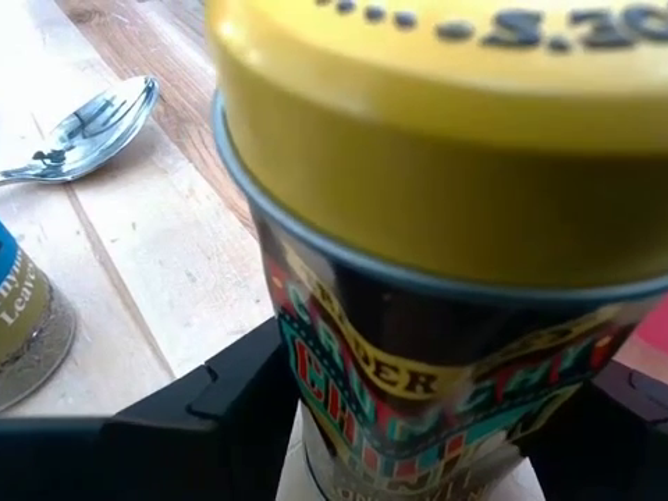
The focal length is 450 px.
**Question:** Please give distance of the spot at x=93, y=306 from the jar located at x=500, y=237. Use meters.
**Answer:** 0.141 meters

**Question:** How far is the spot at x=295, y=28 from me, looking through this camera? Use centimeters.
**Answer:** 4.0 centimeters

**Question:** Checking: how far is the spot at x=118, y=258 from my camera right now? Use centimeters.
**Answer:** 15.8 centimeters

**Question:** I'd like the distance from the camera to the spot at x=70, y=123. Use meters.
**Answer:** 0.187 meters

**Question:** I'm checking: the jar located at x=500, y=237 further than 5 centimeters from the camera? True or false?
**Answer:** false

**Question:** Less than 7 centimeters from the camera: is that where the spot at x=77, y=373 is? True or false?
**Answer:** false

